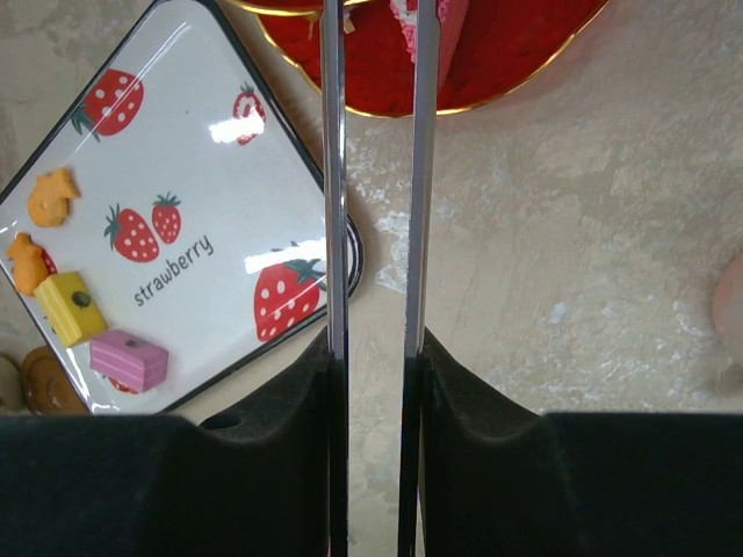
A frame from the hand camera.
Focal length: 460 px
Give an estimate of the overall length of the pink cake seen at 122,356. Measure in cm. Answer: It comes to about 7.3 cm.
